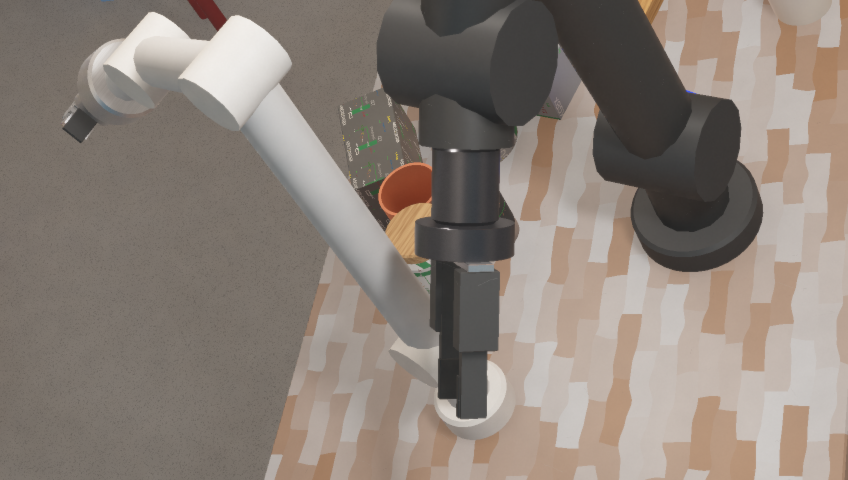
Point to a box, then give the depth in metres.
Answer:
(376,145), 1.620 metres

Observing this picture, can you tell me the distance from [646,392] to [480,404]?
299mm

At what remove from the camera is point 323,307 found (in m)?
1.630

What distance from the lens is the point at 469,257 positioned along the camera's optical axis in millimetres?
1147

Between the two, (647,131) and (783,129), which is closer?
(647,131)

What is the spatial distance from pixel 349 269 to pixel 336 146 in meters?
1.673

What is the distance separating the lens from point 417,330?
133.2cm

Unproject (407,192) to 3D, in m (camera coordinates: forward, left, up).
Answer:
(1.605, 0.018, 0.050)

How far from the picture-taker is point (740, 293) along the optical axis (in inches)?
56.81

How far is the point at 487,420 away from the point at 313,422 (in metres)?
0.207

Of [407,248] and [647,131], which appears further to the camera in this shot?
[407,248]

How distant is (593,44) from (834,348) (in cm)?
38.0

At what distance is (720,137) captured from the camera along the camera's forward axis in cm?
137.7

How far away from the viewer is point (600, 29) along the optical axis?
120.7cm

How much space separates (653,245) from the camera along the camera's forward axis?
4.823 feet

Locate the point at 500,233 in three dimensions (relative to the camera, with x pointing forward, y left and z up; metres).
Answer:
(1.155, -0.058, 0.005)

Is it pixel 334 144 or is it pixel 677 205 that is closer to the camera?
pixel 677 205

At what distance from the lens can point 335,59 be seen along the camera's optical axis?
10.042 feet
